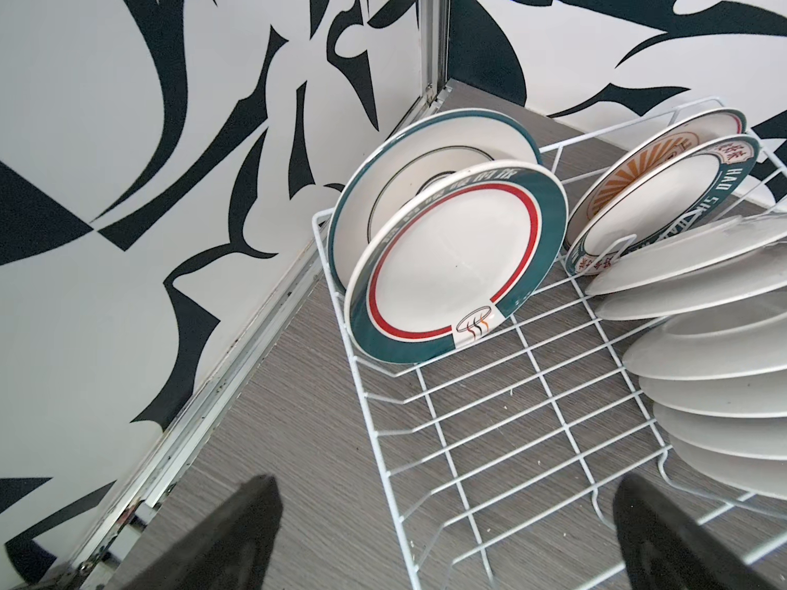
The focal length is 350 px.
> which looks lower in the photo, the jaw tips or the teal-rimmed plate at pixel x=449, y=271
the jaw tips
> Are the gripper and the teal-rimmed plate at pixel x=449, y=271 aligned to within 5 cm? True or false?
true
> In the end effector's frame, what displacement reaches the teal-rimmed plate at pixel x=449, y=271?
right: 0.9 cm, down: 2.7 cm and forward: 21.7 cm
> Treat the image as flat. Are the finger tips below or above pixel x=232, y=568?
above
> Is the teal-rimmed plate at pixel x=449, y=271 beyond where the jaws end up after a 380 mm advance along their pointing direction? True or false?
false
